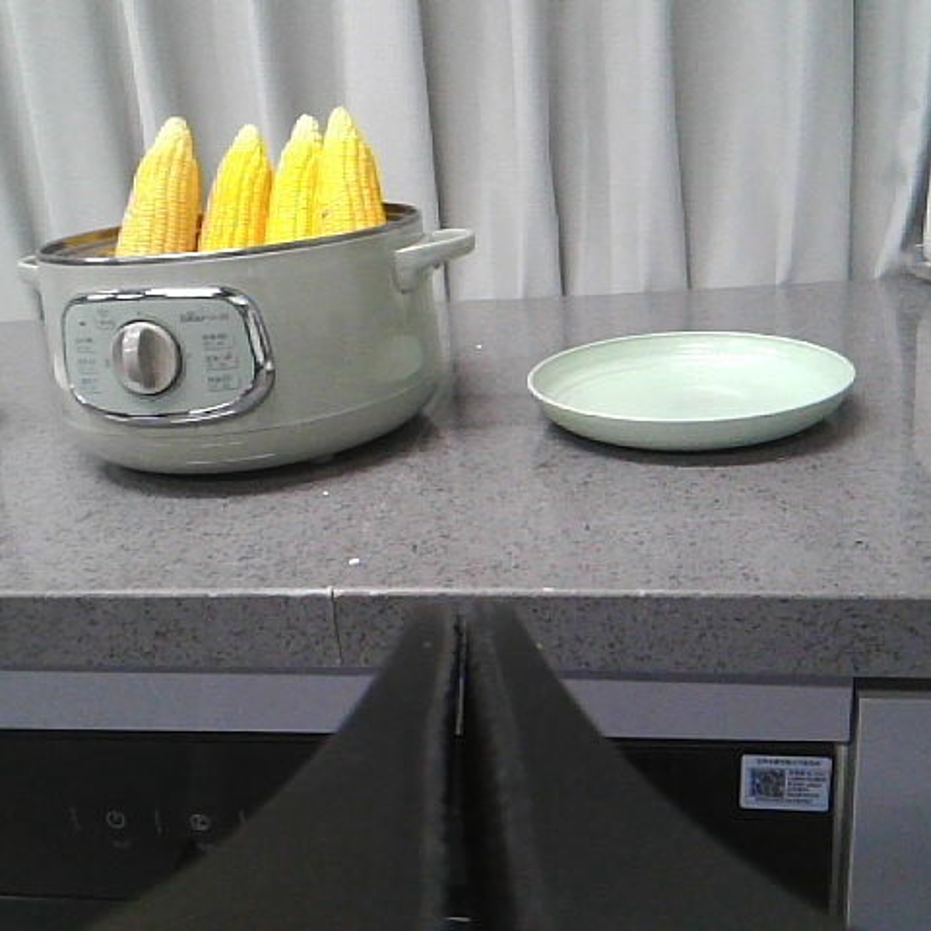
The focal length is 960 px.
### Ignore everything else; how wide is the white QR-code sticker @ (786,782), in cm?
Maybe 4 cm.

### depth of the white QR-code sticker @ (786,782)
[cm]
The depth is 45 cm.

